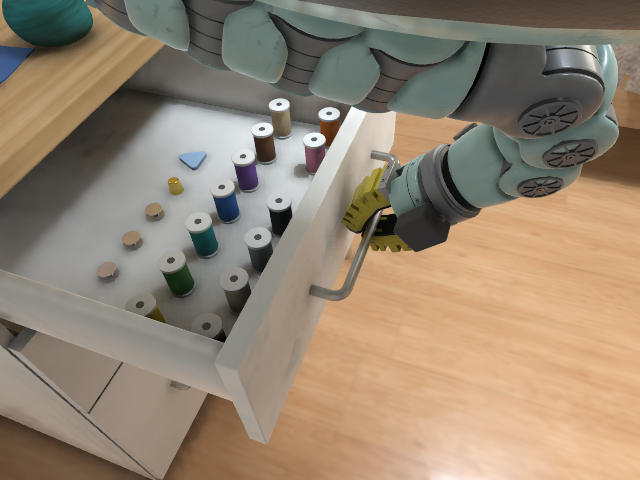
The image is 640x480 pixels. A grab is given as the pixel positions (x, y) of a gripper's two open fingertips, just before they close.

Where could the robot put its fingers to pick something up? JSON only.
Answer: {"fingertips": [[156, 289], [201, 269]]}

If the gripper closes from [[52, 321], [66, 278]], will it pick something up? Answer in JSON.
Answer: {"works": false, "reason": "misses"}

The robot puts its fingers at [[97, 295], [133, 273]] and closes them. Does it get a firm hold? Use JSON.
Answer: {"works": false, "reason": "slips"}

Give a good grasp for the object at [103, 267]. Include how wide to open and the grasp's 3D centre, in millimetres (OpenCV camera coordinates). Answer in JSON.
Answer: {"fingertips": [[90, 284], [127, 263]], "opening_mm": 42, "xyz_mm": [-230, 37, 535]}

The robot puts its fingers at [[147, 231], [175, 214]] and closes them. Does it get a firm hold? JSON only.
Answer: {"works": false, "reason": "slips"}

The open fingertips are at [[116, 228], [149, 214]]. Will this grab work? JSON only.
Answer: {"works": false, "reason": "finger_hits_object"}

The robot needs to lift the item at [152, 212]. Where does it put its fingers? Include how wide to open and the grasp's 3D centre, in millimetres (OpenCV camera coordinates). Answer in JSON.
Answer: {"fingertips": [[138, 220], [171, 208]], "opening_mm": 41, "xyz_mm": [-198, -31, 590]}

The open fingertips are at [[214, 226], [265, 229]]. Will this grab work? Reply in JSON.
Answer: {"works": false, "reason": "finger_hits_object"}

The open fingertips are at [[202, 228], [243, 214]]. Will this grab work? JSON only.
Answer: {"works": false, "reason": "finger_hits_object"}

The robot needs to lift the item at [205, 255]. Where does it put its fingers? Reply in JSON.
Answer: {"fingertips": [[182, 247], [225, 232]]}

